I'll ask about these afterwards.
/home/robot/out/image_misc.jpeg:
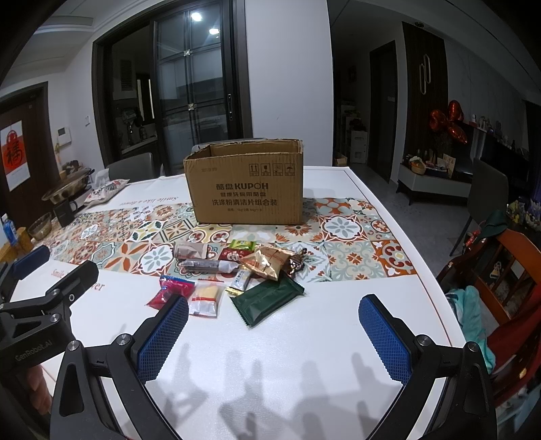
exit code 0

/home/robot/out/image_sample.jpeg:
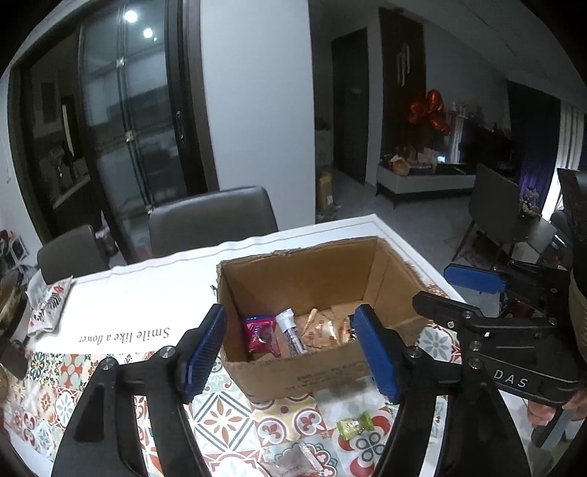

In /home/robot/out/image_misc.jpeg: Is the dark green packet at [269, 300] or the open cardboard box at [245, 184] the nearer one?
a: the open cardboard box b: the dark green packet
b
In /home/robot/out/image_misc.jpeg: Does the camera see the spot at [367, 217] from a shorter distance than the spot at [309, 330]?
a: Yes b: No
b
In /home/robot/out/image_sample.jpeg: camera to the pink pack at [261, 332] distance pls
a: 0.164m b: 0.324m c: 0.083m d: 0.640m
b
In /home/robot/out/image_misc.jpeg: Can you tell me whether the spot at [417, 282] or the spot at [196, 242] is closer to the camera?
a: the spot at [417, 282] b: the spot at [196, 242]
a
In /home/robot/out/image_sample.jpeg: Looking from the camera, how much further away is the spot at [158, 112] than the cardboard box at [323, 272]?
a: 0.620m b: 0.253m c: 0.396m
a
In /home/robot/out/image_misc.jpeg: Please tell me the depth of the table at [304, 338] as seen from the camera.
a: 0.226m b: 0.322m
a
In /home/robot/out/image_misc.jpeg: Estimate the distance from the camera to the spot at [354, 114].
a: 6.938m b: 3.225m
b
